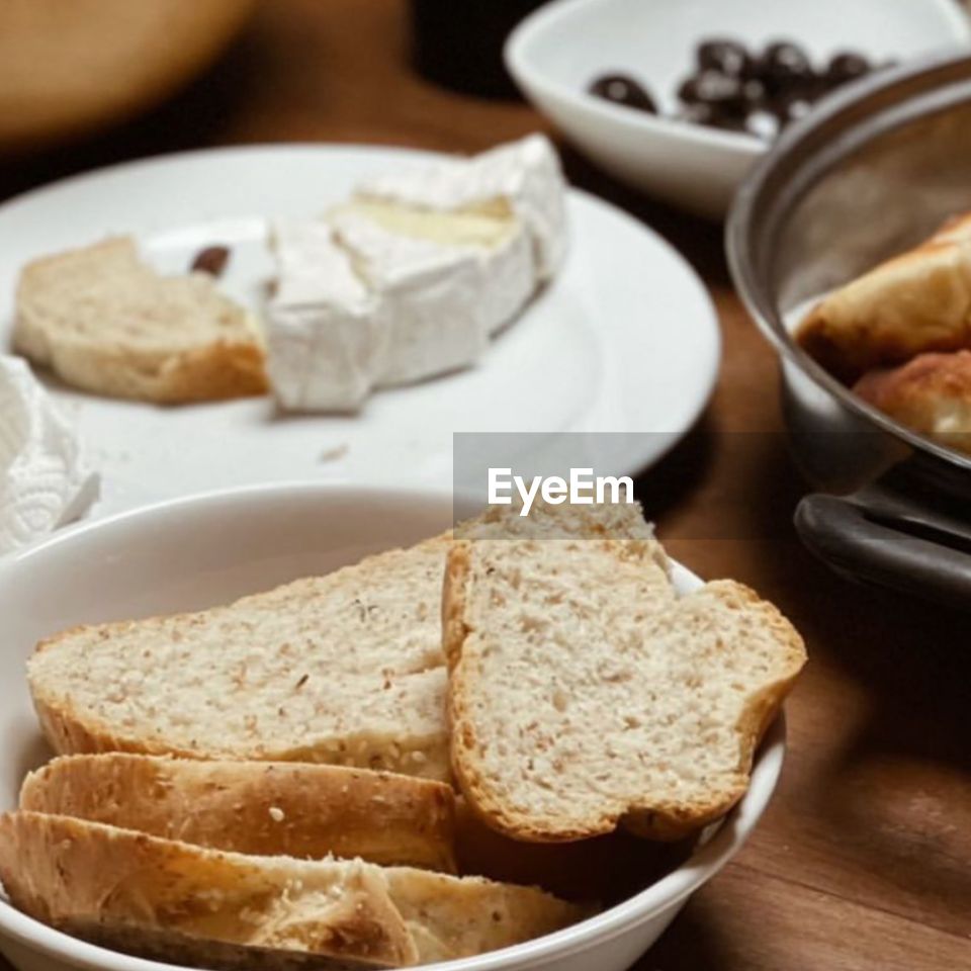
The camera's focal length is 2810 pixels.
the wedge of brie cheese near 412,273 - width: 0.07 m.
